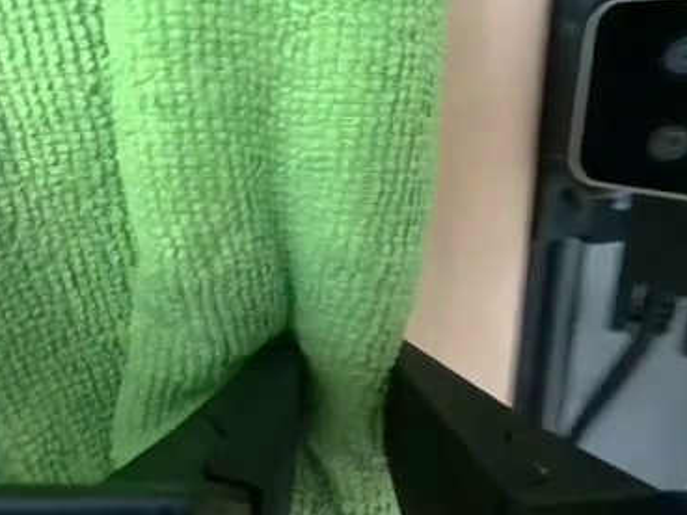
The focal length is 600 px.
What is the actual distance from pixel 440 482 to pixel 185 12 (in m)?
0.074

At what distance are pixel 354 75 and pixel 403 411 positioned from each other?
0.164 feet

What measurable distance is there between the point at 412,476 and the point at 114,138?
0.228 ft

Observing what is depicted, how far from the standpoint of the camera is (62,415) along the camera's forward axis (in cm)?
10.7

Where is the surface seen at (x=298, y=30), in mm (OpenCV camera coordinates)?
(-7, -34, 90)

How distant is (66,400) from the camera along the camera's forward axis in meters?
0.107

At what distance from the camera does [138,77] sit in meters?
0.088

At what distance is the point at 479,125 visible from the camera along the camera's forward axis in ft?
0.539

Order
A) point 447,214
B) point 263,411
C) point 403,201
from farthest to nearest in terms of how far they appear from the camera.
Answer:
point 447,214, point 403,201, point 263,411

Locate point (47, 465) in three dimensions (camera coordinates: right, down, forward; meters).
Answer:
(-0.055, 0.039, 0.106)

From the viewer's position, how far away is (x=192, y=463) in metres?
0.061

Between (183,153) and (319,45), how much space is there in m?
0.026

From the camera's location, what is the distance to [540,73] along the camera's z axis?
6.96 inches

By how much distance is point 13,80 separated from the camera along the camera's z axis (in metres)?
0.088

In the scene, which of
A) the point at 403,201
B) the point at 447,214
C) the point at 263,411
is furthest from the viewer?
the point at 447,214

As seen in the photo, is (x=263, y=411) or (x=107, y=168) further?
(x=107, y=168)

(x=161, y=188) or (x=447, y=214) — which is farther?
(x=447, y=214)

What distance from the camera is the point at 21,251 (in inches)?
3.78

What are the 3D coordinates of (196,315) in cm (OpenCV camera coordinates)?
(-2.5, 1.0, 10.0)

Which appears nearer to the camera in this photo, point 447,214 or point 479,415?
point 479,415

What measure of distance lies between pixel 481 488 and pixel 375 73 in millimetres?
58

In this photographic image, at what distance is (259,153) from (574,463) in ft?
0.205

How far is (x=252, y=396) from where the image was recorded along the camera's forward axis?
0.257 ft
